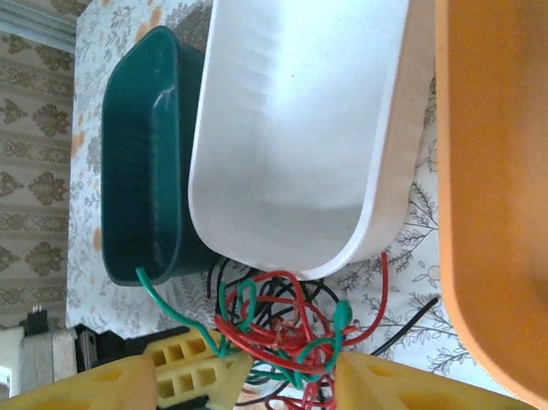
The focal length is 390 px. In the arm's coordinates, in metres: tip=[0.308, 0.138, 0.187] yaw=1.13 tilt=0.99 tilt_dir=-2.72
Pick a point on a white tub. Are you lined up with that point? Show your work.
White tub: pixel (298, 115)
Where the gripper would land if lowered straight down: (488, 317)
Error right in the picture ≈ -0.119 m
Error up in the picture ≈ 0.152 m
Picture right, in the arm's axes = (cos(yaw), sin(yaw)) = (cos(1.13), sin(1.13)) = (0.427, 0.904)
Picture up, in the arm's axes = (-sin(yaw), cos(yaw)) = (-0.904, 0.427)
Move = error right × picture right + error up × picture up = -0.119 × (0.427, 0.904) + 0.152 × (-0.904, 0.427) = (-0.188, -0.043) m
New position = tip + move = (0.308, 0.138) + (-0.188, -0.043) = (0.120, 0.095) m
Distance to move = √((-0.188)² + (-0.043)²) = 0.193 m
Lined up (within 0.02 m)? 0.193 ≥ 0.02, so no
